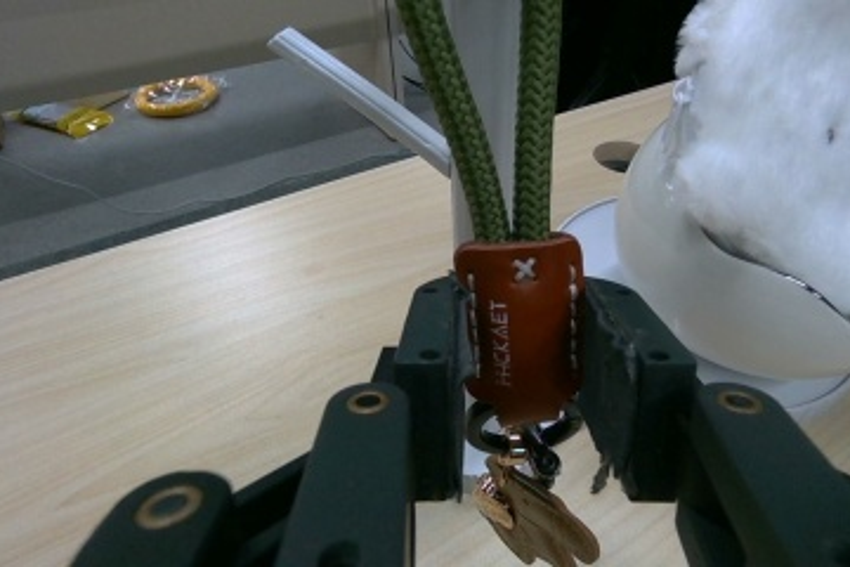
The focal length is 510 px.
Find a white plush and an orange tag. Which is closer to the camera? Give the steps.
White plush: at (834, 187), depth ≈ 17.8 cm
Orange tag: at (520, 277), depth ≈ 9.4 cm
Compare the depths: 9.4 < 17.8
Closer to the camera: orange tag
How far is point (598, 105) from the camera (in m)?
0.46
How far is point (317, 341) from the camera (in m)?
0.26
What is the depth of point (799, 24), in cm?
16.8
